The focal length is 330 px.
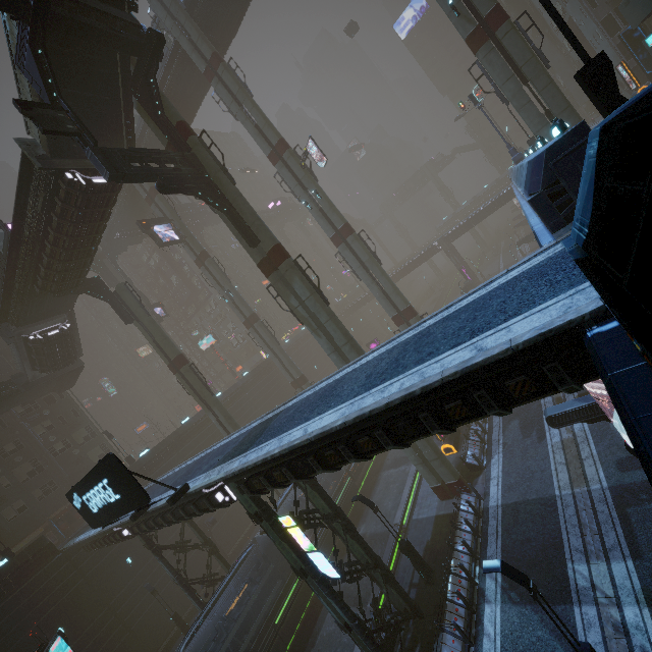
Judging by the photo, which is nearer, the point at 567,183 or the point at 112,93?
the point at 567,183

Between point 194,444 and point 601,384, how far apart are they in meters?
39.0

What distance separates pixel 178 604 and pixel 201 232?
5385 cm

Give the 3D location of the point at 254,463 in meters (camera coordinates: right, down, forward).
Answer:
(-2.07, 3.95, 9.40)

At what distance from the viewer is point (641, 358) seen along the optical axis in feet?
10.9

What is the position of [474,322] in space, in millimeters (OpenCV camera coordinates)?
(3241, -78, 7129)

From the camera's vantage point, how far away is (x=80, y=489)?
519 inches

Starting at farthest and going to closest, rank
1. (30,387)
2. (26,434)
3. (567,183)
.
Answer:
(26,434) > (30,387) > (567,183)

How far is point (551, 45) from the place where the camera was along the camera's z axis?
48219mm

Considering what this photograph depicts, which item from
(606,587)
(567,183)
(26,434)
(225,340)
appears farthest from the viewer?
(225,340)

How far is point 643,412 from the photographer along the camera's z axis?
110 inches

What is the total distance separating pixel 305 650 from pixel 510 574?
17.8m

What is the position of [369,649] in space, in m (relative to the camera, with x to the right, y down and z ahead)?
(1.77, 13.24, 13.34)

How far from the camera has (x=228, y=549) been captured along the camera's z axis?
3584 cm

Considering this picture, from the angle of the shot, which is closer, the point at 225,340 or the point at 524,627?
the point at 524,627

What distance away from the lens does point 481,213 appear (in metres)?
53.3

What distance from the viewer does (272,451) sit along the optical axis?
9031 mm

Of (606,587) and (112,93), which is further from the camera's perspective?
(112,93)

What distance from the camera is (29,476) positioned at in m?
36.5

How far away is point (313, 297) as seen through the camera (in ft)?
63.7

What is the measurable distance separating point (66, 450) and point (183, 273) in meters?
39.2

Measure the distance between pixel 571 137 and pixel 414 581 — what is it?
20.7 metres

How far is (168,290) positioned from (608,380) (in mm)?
79210
